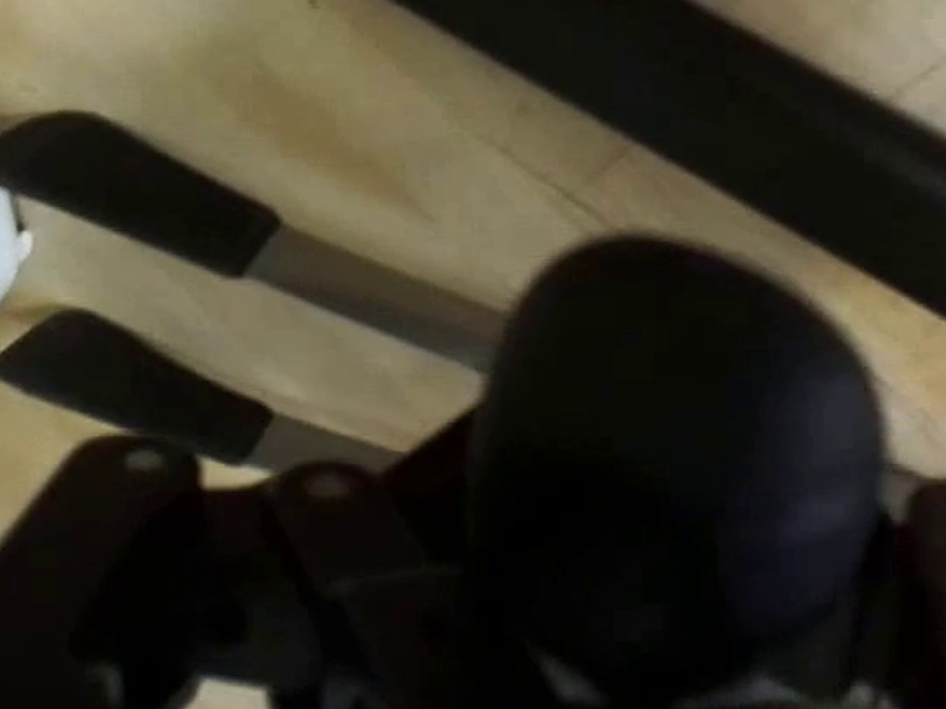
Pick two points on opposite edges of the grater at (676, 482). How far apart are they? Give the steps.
True span ≈ 3.6 cm
Opposite edges: (482, 396), (861, 565)
Apparent span = sqrt((861 - 482)^2 + (565 - 396)^2) = 415 px
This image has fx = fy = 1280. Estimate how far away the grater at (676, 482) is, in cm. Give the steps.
Depth = focal length * true span / apparent span = 1280 * 3.6 / 415 = 11.1 cm
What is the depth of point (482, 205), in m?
0.264
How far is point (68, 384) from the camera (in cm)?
33.8
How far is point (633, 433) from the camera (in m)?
0.111
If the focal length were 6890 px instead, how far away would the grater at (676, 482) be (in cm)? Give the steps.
Depth = focal length * true span / apparent span = 6890 * 3.6 / 415 = 59.8 cm
